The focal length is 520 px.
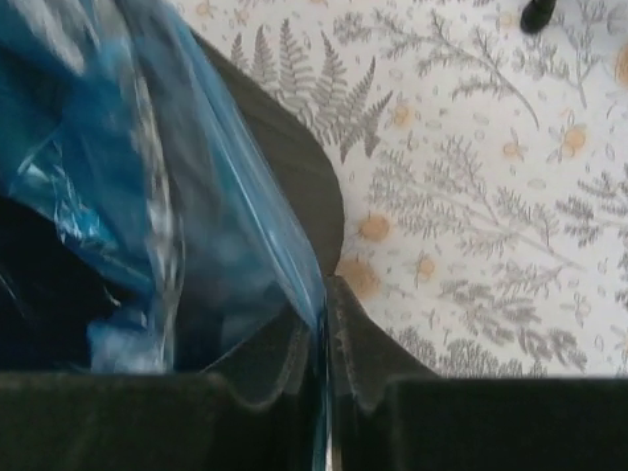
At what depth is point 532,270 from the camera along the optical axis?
1.133ft

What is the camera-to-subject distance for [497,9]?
34.9 cm

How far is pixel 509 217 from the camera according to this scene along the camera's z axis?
1.142 feet

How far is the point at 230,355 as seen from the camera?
9.2 centimetres

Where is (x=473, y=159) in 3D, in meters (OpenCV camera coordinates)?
(0.110, -0.052, 0.352)

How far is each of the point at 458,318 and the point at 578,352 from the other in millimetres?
81

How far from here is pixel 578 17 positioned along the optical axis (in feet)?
1.11

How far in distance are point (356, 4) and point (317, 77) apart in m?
0.06

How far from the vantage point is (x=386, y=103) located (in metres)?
0.36

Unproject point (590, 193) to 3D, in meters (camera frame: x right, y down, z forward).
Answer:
(0.184, -0.028, 0.338)

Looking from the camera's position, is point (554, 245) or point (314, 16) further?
point (314, 16)

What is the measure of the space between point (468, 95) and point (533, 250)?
114mm

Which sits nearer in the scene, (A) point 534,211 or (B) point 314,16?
(A) point 534,211

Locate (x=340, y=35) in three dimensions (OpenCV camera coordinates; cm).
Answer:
(1.9, -14.5, 37.1)

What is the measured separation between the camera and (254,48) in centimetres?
38.3

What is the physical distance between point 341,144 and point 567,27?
172mm

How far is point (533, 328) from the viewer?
345 mm

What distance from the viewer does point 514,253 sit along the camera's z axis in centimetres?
34.8

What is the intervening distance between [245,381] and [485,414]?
50mm

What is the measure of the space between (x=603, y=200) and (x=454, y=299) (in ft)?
0.39
